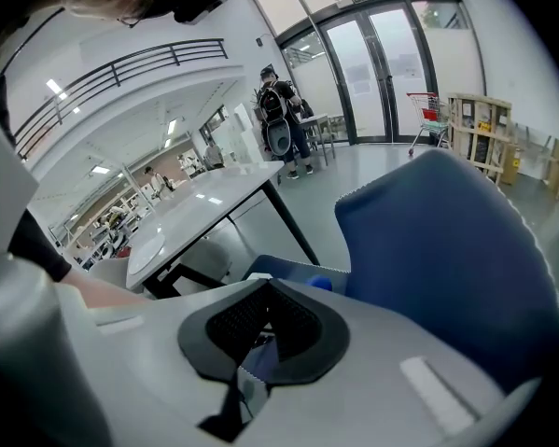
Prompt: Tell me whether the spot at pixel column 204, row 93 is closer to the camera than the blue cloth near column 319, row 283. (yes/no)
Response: no

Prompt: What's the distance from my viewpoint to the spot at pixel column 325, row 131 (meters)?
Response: Roughly 2.570 meters.

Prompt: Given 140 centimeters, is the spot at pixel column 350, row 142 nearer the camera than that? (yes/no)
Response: no

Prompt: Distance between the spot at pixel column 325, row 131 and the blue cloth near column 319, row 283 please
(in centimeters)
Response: Close to 320.5 centimeters.

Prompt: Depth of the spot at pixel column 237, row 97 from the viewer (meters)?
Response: I'd say 3.193 meters.

